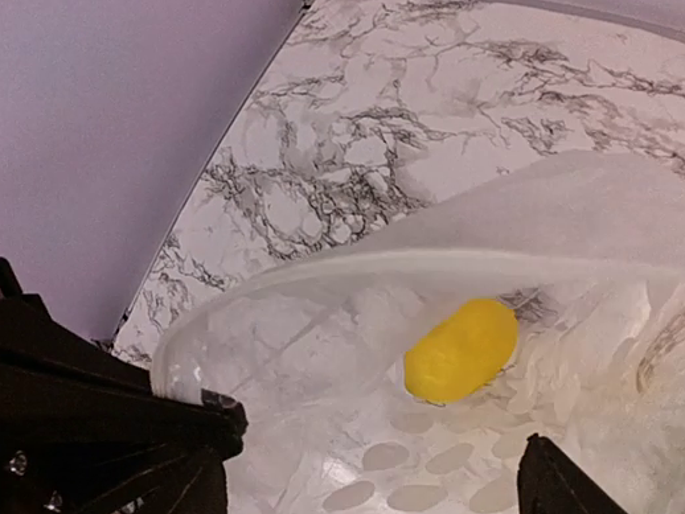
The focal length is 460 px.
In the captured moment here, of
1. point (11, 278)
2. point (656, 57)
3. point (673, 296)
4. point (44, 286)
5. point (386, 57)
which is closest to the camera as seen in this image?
point (11, 278)

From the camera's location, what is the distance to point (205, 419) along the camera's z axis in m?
0.104

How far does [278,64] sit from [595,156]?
0.483m

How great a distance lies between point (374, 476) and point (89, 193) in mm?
555

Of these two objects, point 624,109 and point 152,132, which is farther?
point 152,132

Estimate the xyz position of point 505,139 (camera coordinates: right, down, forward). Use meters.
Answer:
(0.160, -0.115, 0.418)

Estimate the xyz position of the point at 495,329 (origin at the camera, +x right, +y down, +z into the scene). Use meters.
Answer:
(0.096, 0.046, 0.274)

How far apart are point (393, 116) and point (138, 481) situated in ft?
1.530

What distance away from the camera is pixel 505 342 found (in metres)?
0.279

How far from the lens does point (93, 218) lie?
63.5 centimetres

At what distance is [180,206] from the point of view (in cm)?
68.5

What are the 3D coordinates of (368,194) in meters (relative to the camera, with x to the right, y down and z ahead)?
(0.028, -0.067, 0.487)

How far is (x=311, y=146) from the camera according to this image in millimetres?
557

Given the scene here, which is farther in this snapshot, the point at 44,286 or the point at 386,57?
the point at 44,286

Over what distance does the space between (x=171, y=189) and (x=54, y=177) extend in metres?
0.199

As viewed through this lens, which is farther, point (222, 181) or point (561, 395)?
point (222, 181)

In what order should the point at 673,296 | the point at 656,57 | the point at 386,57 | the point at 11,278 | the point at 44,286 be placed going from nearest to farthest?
the point at 11,278 → the point at 673,296 → the point at 656,57 → the point at 386,57 → the point at 44,286

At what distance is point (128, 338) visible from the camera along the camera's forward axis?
654 millimetres

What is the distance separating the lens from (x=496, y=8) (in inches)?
18.46

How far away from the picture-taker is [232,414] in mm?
110

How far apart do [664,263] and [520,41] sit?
28.6cm

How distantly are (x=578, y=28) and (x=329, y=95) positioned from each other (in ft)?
1.046

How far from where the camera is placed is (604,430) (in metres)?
0.299
